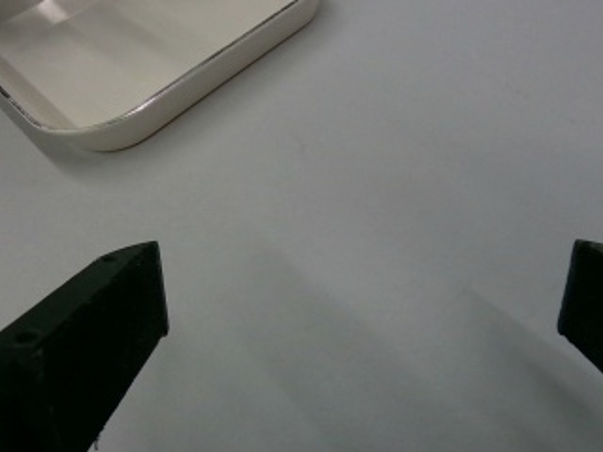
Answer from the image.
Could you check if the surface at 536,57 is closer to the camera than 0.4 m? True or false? True.
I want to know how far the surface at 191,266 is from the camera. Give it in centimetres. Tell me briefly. The distance from the camera to the surface at 191,266 is 13.5 cm.
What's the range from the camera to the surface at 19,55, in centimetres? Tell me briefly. The camera is separated from the surface at 19,55 by 21.0 cm.
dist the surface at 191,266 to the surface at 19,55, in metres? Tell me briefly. The distance separating the surface at 191,266 and the surface at 19,55 is roughly 0.161 m.
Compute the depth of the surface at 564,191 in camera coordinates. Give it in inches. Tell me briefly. The estimated depth of the surface at 564,191 from the camera is 5.2 in.
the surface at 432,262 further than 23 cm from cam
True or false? False.
